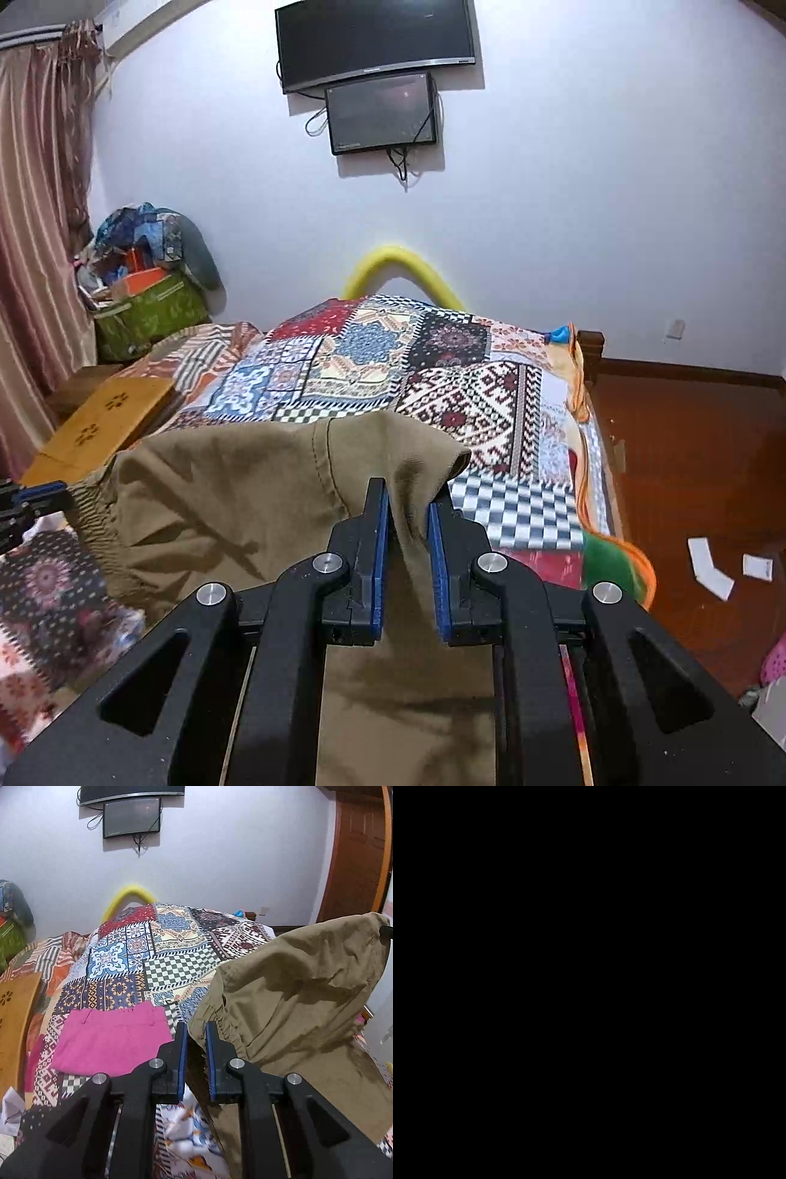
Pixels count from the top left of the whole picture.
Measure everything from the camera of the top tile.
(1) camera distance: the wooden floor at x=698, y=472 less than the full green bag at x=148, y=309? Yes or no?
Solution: Yes
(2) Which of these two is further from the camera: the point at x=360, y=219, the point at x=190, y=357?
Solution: The point at x=360, y=219
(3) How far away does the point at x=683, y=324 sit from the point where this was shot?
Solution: 4.3 ft
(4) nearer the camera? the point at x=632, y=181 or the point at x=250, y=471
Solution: The point at x=250, y=471
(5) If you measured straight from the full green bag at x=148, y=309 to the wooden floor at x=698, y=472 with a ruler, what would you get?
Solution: 7.7 ft
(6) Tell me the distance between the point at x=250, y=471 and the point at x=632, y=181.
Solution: 5.1 ft
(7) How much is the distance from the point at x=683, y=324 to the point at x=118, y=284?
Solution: 8.5 ft
